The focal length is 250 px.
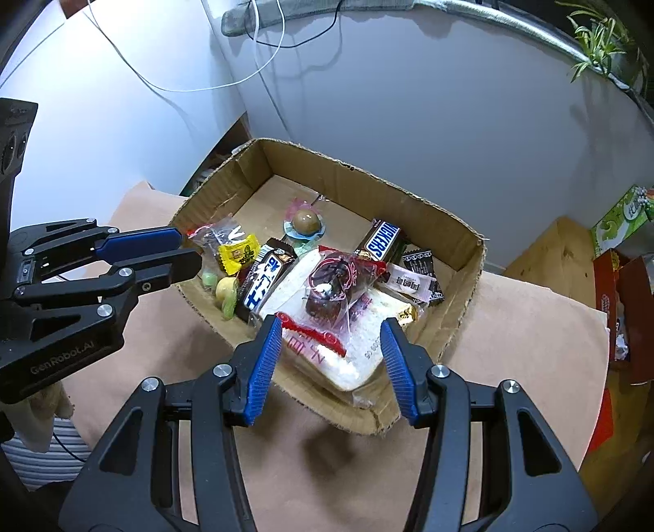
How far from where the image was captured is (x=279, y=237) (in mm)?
254

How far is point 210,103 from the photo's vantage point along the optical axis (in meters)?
0.490

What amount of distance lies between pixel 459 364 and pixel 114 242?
276 mm

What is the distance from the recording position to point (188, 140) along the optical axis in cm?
48.0

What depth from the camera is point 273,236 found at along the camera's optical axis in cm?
25.6

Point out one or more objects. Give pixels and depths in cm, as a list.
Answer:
- blue wrapper (307, 223): 24.3 cm
- wrapped white bread (360, 348): 17.0 cm

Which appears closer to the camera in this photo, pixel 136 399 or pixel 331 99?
pixel 136 399

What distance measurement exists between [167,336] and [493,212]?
2.648ft

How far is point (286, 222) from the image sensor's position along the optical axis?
0.257 meters

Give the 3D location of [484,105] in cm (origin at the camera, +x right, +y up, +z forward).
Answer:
(31.7, 31.2, 37.1)

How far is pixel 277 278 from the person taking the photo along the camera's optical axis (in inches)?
8.65

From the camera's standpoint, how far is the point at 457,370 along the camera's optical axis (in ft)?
0.617

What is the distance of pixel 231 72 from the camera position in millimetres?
496

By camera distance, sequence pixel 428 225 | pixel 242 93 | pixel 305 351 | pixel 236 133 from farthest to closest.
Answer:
pixel 236 133 → pixel 242 93 → pixel 428 225 → pixel 305 351

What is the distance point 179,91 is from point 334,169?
46.7 centimetres

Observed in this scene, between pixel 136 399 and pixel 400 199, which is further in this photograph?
pixel 400 199

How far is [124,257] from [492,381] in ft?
0.996

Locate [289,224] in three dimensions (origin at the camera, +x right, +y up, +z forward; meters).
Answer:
(-0.040, 0.035, 0.256)
